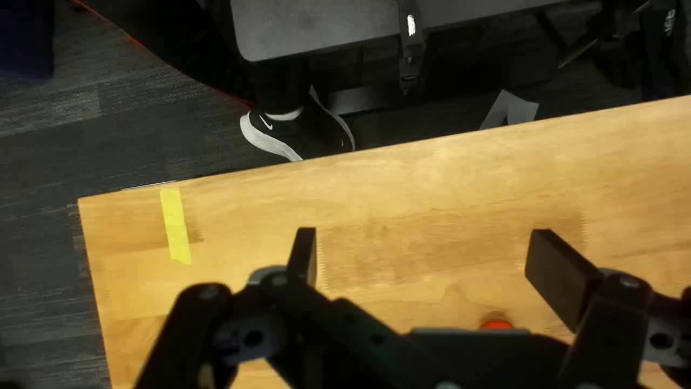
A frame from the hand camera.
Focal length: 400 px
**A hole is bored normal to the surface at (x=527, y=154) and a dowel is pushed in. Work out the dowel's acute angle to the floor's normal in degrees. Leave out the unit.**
0

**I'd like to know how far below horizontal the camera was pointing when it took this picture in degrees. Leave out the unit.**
82

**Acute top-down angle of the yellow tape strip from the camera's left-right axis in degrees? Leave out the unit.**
80

